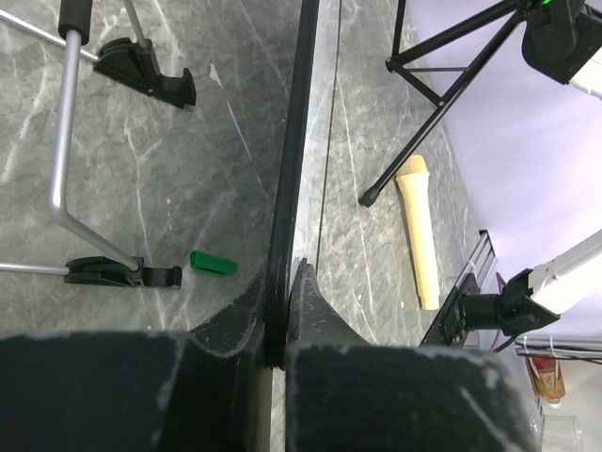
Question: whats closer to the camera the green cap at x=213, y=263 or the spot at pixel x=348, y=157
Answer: green cap at x=213, y=263

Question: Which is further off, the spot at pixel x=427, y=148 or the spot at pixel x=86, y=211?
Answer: spot at pixel x=427, y=148

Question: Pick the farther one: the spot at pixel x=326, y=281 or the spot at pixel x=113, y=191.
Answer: spot at pixel x=326, y=281

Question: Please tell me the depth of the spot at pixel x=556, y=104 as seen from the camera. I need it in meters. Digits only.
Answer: 0.715

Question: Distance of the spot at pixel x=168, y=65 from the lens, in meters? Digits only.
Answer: 0.308

